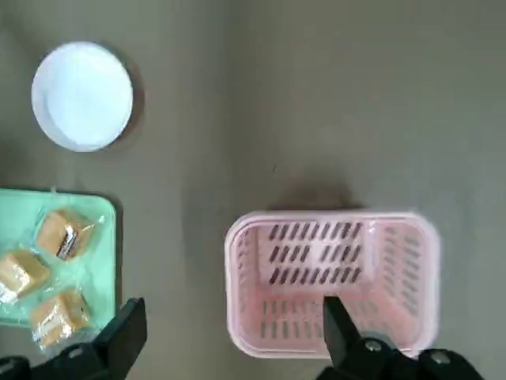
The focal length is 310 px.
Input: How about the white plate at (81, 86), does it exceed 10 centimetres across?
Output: yes
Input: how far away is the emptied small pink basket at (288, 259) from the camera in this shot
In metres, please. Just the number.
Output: 0.552
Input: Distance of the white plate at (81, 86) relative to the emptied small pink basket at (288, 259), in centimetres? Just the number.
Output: 48.4
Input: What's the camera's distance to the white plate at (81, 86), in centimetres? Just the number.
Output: 54.5
